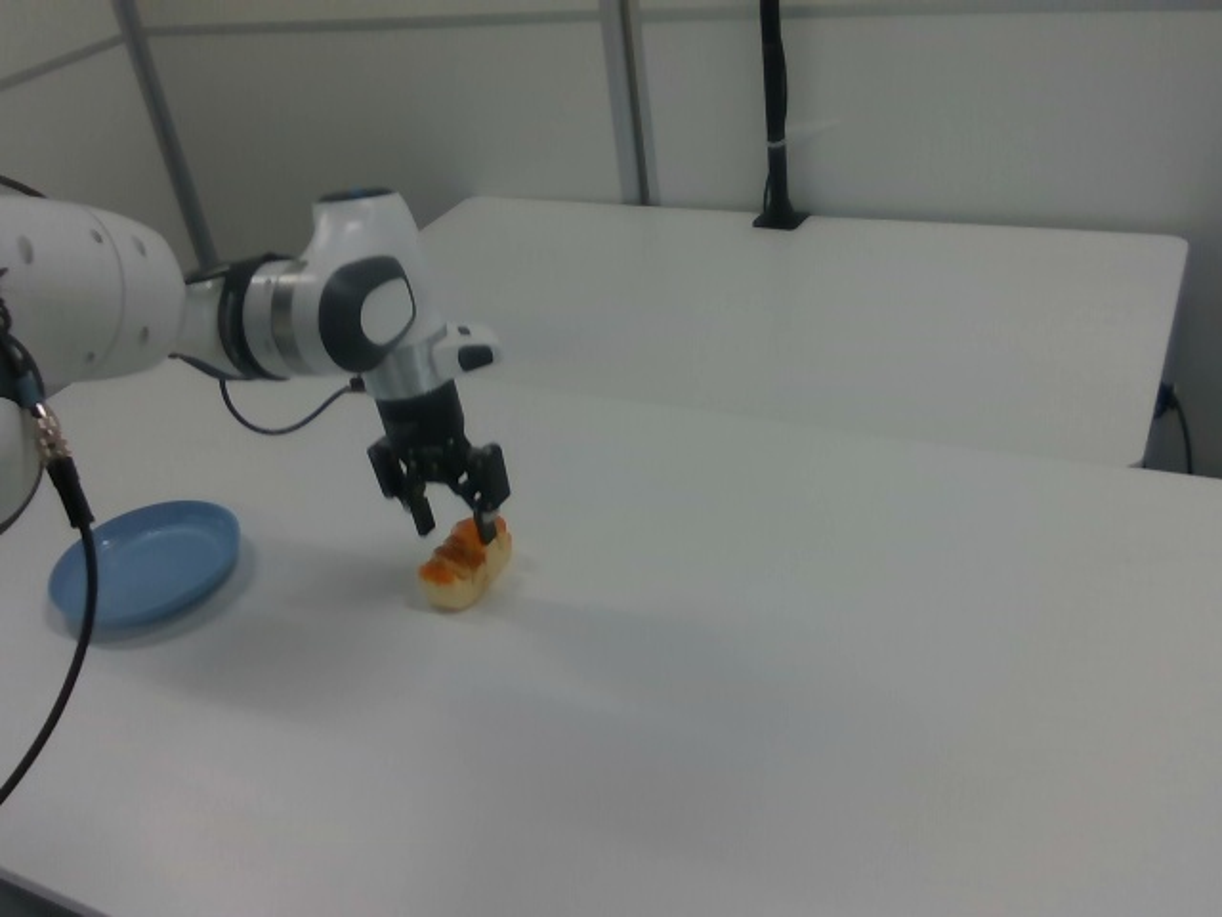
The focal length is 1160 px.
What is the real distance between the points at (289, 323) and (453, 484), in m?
0.25
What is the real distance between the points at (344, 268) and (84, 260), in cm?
26.9
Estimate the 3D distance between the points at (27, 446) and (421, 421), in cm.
48.3
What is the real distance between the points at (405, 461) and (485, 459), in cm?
9.5
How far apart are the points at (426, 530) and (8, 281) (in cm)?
57.8
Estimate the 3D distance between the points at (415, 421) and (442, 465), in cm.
5.8
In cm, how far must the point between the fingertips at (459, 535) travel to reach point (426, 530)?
3.6
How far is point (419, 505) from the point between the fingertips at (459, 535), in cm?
5.0
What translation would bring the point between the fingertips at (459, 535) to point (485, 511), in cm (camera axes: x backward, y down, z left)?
4.7, -2.7, -3.2
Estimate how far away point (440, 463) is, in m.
1.08
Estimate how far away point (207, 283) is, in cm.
93.8
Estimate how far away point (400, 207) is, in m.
0.98
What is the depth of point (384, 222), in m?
0.96
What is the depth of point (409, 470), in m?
1.10
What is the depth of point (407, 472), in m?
1.11
